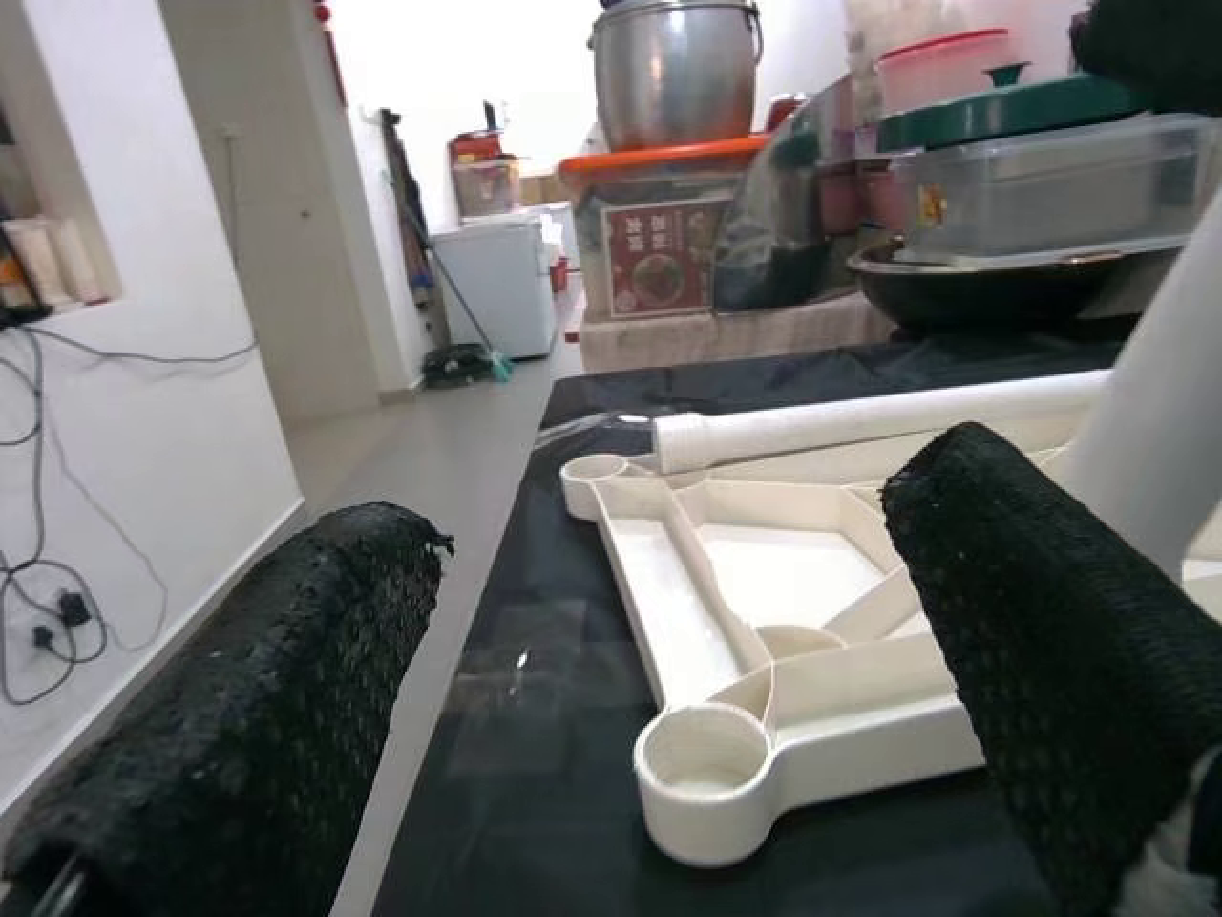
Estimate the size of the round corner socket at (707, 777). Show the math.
Physical size ≈ 6.0 cm
Edge pixels: (693, 708), (725, 865)
Size in pixels = √((725 - 693)² + (865 - 708)²) = 160 px
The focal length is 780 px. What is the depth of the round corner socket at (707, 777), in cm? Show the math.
Depth = focal length × physical size / size in pixels = 780 × 6.0 / 160 = 29.2 cm
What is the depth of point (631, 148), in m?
1.298
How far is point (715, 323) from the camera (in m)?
1.289
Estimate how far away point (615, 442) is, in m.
0.759
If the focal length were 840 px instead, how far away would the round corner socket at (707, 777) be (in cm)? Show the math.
Depth = focal length × physical size / size in pixels = 840 × 6.0 / 160 = 31.5 cm
